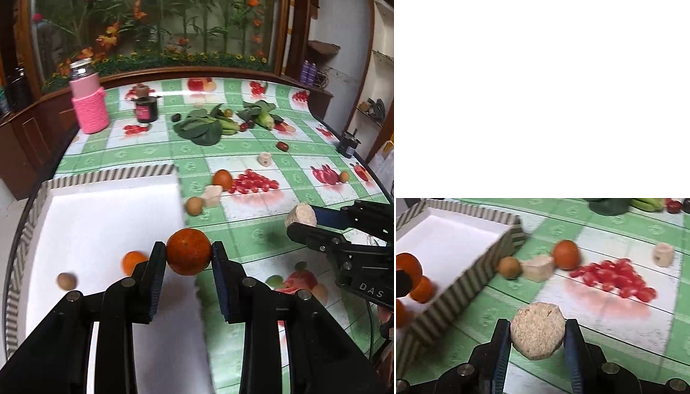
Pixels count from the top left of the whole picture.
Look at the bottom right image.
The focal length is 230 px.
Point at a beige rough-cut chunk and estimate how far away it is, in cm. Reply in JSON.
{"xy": [538, 335], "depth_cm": 10.7}
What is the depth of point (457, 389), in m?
0.065
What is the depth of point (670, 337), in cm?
17.4
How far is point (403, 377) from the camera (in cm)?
17.4
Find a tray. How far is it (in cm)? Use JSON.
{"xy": [470, 286], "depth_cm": 22.8}
